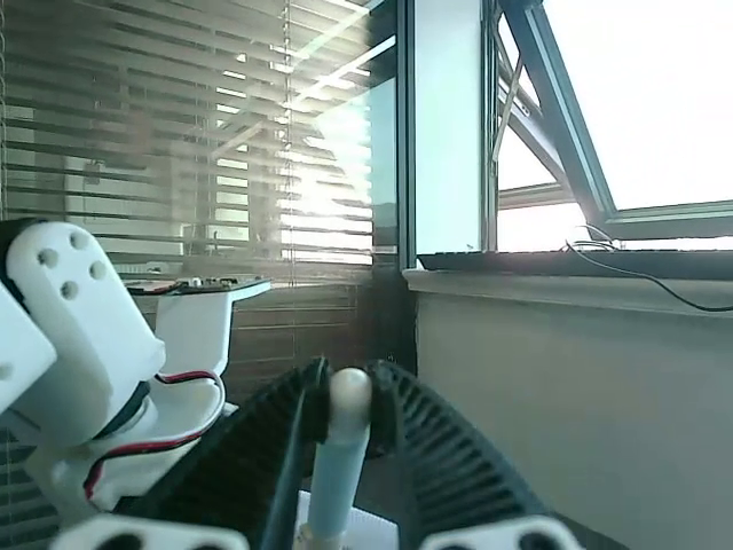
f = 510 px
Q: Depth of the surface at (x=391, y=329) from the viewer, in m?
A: It's about 0.83 m away.
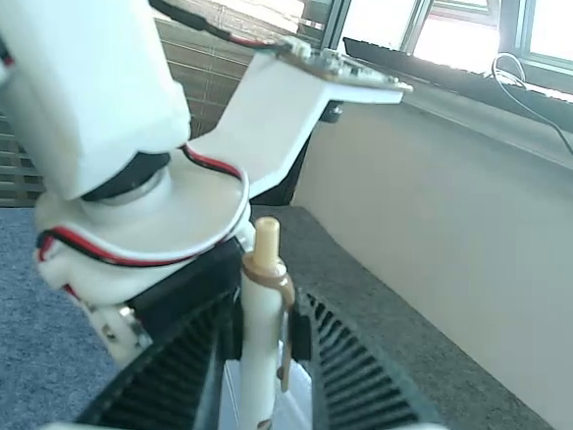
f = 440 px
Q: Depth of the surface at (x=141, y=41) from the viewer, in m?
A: It's about 0.09 m away.
